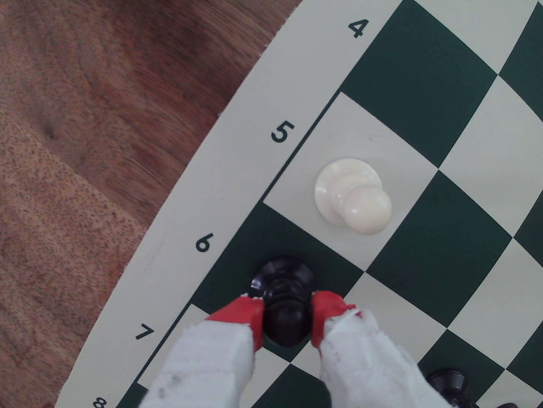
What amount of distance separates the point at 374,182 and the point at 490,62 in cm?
5.5

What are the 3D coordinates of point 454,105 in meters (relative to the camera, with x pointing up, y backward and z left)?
(0.029, -0.124, -0.053)

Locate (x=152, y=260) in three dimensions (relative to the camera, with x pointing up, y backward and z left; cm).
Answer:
(-1.6, -13.2, 3.5)

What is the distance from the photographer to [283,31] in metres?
0.118

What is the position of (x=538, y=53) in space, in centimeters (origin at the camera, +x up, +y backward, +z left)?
(5.0, -12.0, -8.8)

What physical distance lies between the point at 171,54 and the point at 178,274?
0.206 ft

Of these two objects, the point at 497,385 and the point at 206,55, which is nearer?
the point at 206,55

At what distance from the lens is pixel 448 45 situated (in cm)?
12.0

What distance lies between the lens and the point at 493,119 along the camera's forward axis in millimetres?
125

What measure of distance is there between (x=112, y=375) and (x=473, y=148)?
13.7 cm

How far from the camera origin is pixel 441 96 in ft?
0.405

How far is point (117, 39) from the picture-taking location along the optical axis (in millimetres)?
118

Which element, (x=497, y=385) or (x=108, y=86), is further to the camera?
(x=497, y=385)

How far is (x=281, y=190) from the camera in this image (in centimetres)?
12.8

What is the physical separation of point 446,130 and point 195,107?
0.071m

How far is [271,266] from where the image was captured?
12.9 centimetres

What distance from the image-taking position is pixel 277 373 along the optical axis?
0.141 m

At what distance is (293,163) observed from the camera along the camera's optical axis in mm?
127
